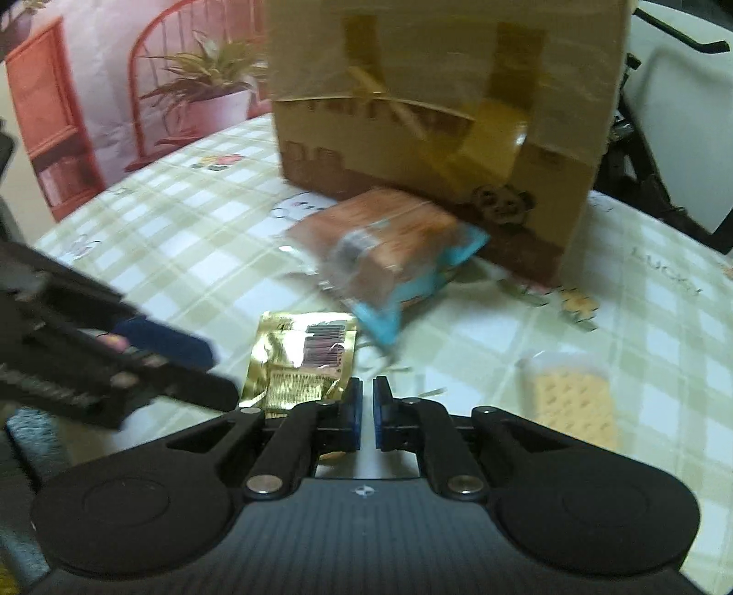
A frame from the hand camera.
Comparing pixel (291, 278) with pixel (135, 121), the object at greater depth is pixel (135, 121).
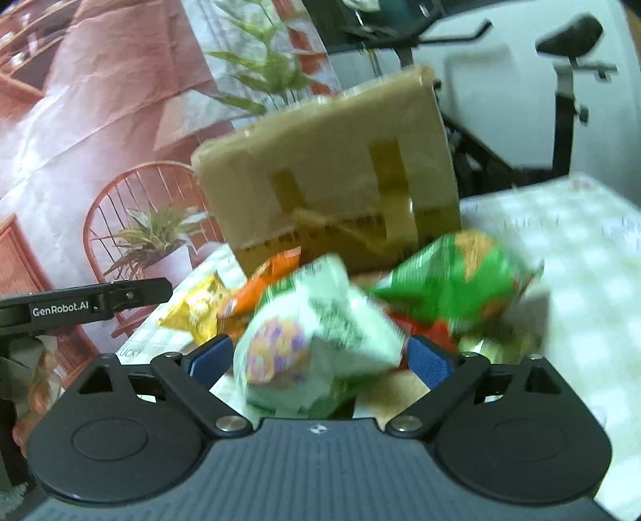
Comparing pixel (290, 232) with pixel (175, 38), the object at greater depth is pixel (175, 38).
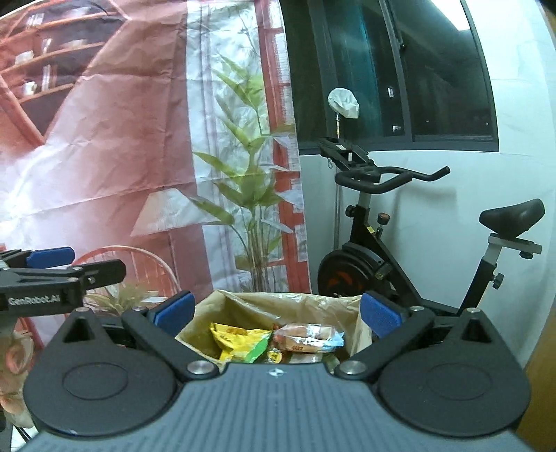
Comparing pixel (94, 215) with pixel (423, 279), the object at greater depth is pixel (423, 279).
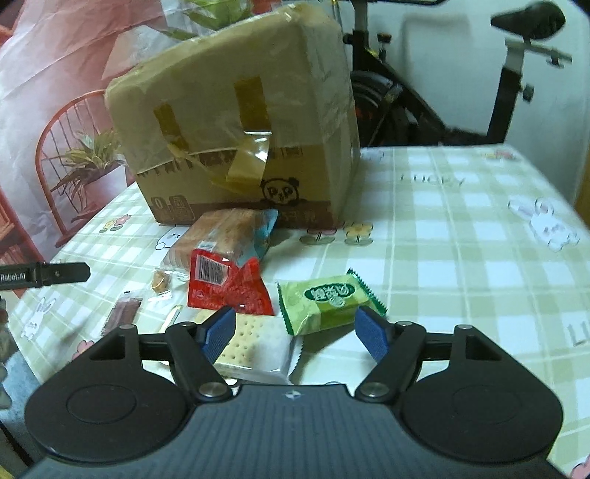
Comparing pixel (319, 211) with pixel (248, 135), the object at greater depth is pixel (319, 211).
